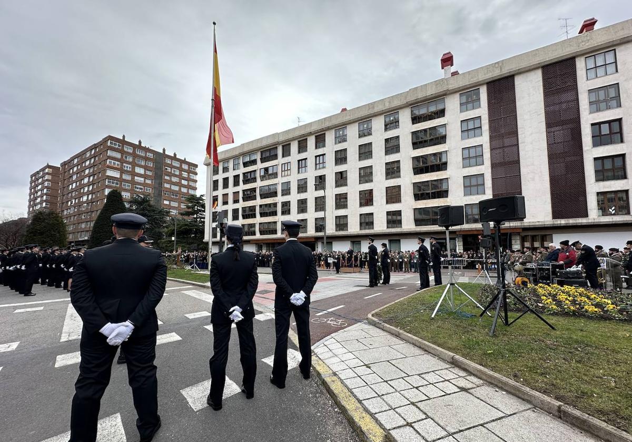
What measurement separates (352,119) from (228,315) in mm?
38374

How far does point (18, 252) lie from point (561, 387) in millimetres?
19470

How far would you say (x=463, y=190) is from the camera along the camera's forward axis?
100 feet

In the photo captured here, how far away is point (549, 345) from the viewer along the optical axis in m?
4.43

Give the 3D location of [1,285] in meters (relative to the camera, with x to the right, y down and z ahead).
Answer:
(-17.49, 3.62, 16.42)

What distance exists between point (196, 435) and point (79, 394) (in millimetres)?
1035

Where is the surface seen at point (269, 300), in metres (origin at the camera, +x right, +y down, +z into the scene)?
(-1.56, 2.68, 9.98)

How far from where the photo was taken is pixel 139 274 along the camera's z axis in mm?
2764

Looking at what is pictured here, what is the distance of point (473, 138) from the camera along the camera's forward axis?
30.6m

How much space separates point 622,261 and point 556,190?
14.8 meters

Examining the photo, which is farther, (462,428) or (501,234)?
(501,234)

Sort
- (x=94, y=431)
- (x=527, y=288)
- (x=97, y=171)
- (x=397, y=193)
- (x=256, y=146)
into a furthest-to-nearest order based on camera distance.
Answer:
(x=97, y=171)
(x=256, y=146)
(x=397, y=193)
(x=527, y=288)
(x=94, y=431)

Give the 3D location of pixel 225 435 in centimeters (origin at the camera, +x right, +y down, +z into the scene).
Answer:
(-82, 194, 266)

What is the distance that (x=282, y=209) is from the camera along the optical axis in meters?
43.7

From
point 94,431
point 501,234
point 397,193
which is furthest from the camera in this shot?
point 397,193

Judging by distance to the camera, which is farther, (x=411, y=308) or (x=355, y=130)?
(x=355, y=130)

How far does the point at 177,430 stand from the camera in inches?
109

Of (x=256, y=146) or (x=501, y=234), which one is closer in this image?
(x=501, y=234)

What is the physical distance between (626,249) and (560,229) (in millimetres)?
13734

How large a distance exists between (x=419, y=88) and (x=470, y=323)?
1328 inches

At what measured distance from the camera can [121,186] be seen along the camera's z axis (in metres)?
76.6

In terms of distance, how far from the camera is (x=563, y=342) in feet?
15.0

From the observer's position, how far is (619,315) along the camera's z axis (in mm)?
6016
